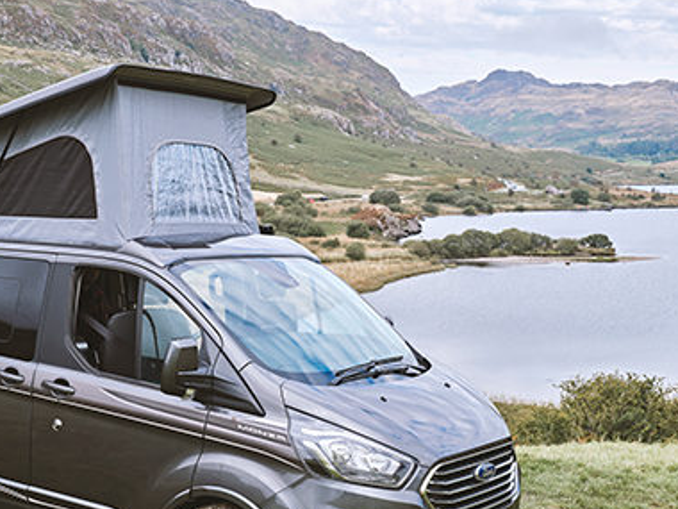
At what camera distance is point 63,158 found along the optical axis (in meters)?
7.03

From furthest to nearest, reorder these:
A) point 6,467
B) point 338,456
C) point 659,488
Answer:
point 659,488, point 6,467, point 338,456

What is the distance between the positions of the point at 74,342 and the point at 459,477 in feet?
8.79

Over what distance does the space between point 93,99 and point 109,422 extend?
2647mm

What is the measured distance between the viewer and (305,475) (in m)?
5.06

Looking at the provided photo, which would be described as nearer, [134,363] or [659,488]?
[134,363]

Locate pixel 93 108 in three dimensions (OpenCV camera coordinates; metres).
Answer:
(-1.90, -1.13, 6.97)

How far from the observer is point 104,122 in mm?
6908

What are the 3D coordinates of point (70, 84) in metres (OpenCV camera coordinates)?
(-2.01, -1.27, 6.74)

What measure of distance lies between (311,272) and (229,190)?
5.14 feet

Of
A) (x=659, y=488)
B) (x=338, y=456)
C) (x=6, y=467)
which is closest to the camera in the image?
(x=338, y=456)

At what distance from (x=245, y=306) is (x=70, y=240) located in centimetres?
157

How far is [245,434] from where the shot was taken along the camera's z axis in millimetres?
5241

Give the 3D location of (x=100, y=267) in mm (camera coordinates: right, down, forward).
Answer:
(-1634, 86, 6139)

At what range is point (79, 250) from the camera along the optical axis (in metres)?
6.20

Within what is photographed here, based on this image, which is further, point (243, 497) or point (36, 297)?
point (36, 297)

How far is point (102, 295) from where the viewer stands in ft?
20.1

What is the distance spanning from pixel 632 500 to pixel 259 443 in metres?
5.54

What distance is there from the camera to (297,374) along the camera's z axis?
555 cm

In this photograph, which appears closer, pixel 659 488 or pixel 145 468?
pixel 145 468

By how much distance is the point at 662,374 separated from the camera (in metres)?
38.0

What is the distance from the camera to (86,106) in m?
7.01

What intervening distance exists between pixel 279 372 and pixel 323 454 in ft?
2.13
